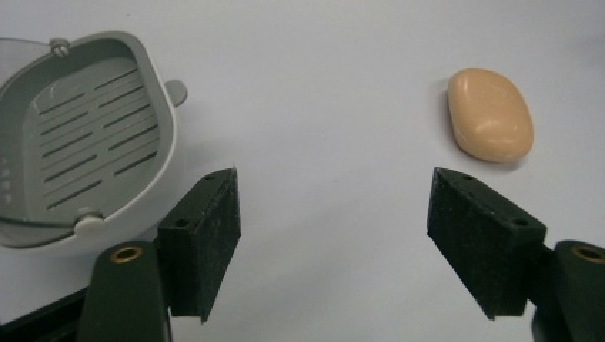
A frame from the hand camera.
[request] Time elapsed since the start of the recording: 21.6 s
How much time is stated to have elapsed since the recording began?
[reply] 21.6 seconds
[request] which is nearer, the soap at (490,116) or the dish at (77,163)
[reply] The dish is the nearer one.
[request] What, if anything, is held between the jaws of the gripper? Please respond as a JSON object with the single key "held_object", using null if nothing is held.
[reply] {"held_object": null}
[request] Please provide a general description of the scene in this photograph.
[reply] The photograph shows a plain, pale surface viewed from above, with the two dark jaws of a gripper extending in from the lower edge. A slotted container with a hinged transparent lid stands at the left, and a smooth, rounded object resembling a bar of soap lies at the upper right.
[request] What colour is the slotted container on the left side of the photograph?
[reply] The slotted container is grey.
